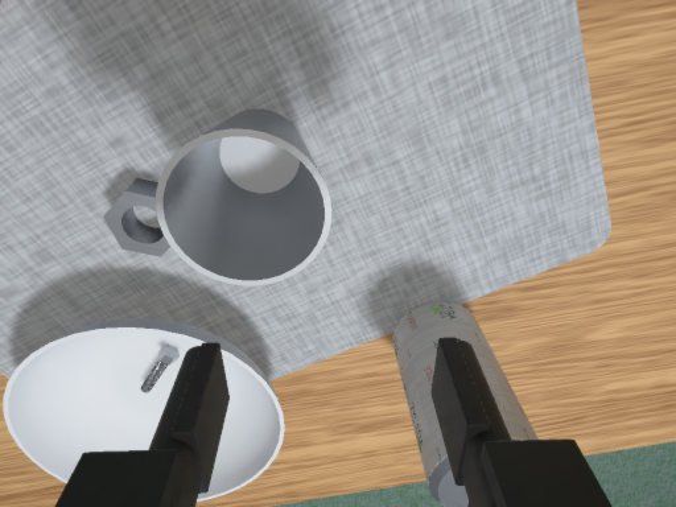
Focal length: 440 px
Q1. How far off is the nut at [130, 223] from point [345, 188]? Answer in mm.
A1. 132mm

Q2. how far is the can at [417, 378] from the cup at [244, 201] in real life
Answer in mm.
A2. 152mm

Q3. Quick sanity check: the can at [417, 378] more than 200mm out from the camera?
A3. yes

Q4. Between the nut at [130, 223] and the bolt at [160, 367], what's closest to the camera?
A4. the nut

